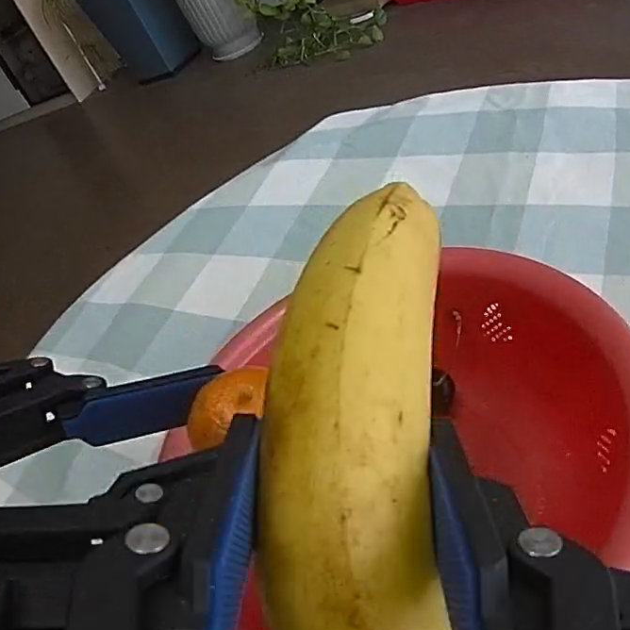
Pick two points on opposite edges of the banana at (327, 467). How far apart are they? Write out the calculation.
Real span ~ 3.2 cm
Opposite edges: (259, 471), (429, 462)
Span in pixels = sqrt((429 - 259)**2 + (471 - 462)**2) = 170 px
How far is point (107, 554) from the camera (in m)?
0.074
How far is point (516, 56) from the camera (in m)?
1.437
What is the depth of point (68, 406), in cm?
16.6
